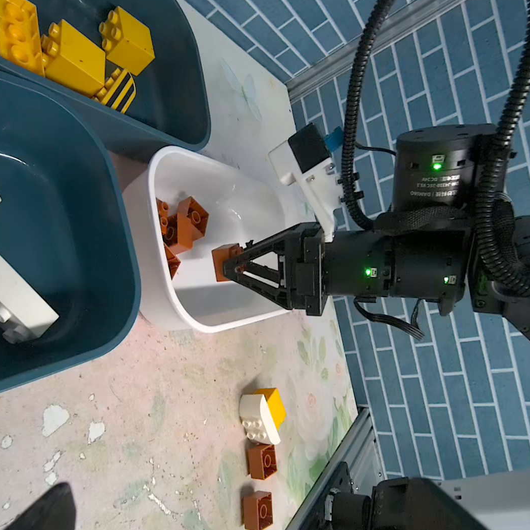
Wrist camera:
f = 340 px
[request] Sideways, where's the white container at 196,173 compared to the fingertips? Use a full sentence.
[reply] With respect to the gripper tips, the lateral displacement of the white container is 4.2 centimeters left.
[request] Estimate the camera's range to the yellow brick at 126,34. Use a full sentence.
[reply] In this image, the depth of the yellow brick at 126,34 is roughly 32.9 centimeters.
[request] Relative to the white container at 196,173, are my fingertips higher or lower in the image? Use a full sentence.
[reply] In the image, the fingertips appear lower than the white container at 196,173.
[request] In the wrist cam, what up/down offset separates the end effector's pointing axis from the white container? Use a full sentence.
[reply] The TCP, moving up or down in the tool frame to center on the white container, needs to go 3.5 centimeters up.
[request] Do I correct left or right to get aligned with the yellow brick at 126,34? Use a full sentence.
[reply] In this image, the yellow brick at 126,34 sits on the gripper's left.
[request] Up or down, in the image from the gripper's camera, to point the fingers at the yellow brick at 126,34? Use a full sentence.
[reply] In the camera picture, the vertical way to aim at the yellow brick at 126,34 is up.
